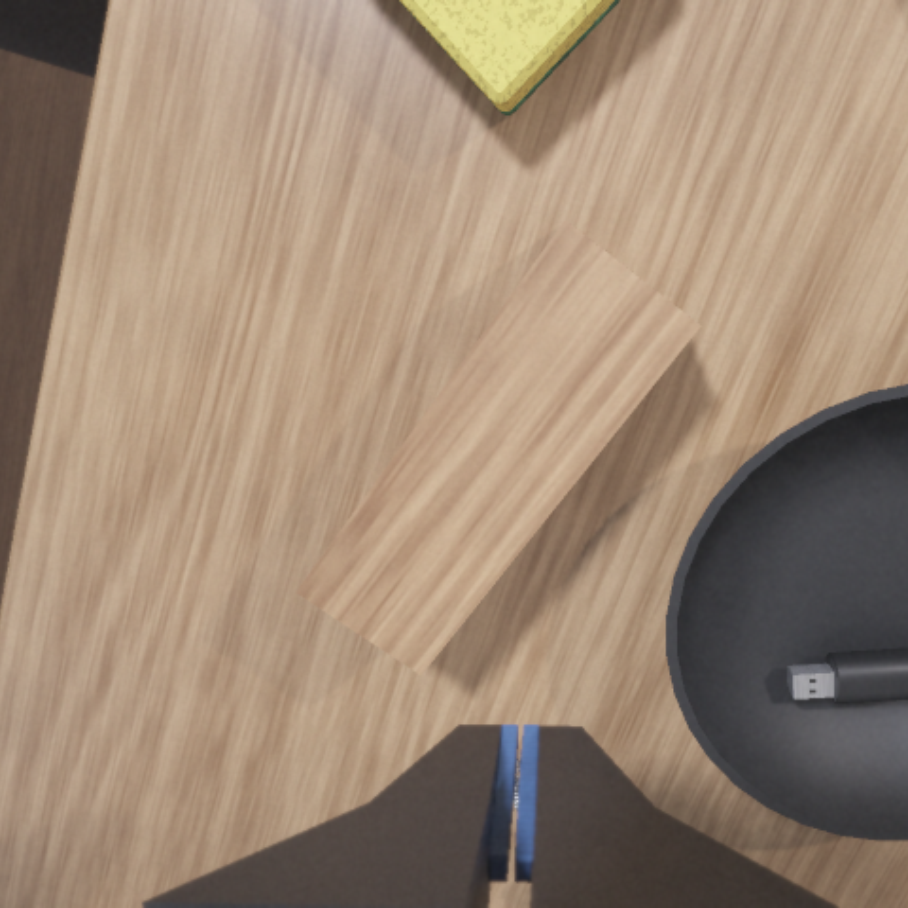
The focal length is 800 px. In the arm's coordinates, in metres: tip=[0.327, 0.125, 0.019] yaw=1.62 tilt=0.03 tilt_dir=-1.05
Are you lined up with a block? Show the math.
Block: pixel (498, 449)
Spot straight below the gripper: (547, 493)
Offset right in the image ≈ -0.011 m
Offset up in the image ≈ 0.024 m
Image right, in the arm's axes = (cos(yaw), sin(yaw)) = (cos(1.62), sin(1.62)) = (-0.049, 0.999)
Image up, in the arm's axes = (-sin(yaw), cos(yaw)) = (-0.999, -0.049)
Move = offset right * image right + offset up * image up = -0.011 * (-0.049, 0.999) + 0.024 * (-0.999, -0.049) = (-0.023, -0.012) m
Goal = tip + move = (0.327, 0.125) + (-0.023, -0.012) = (0.304, 0.113) m
Distance to move = sqrt((-0.023)^2 + (-0.012)^2) = 0.026 m
Lined up (within 0.02 m)? 0.026 >= 0.02, so no
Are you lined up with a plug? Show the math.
Plug: pixel (867, 676)
Spot straight below the gripper: (547, 493)
Offset right in the image ≈ 0.094 m
Offset up in the image ≈ -0.047 m
Image right, in the arm's axes = (cos(yaw), sin(yaw)) = (cos(1.62), sin(1.62)) = (-0.049, 0.999)
Image up, in the arm's axes = (-sin(yaw), cos(yaw)) = (-0.999, -0.049)
Move = offset right * image right + offset up * image up = 0.094 * (-0.049, 0.999) + (-0.047) * (-0.999, -0.049) = (0.042, 0.096) m
Goal = tip + move = (0.327, 0.125) + (0.042, 0.096) = (0.369, 0.221) m
Distance to move = sqrt(0.042^2 + 0.096^2) = 0.105 m
Lined up (within 0.02 m)? 0.105 >= 0.02, so no
